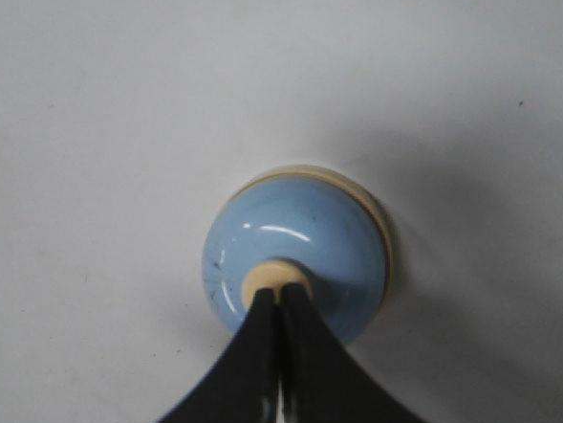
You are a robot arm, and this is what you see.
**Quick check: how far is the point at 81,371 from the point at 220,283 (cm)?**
9.6 cm.

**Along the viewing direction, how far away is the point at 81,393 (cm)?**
19.9 cm.

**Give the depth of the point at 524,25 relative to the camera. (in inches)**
5.7 in.

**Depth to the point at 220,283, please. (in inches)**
5.5 in.

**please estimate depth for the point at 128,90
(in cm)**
17.3 cm.

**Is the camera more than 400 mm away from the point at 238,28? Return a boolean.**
False

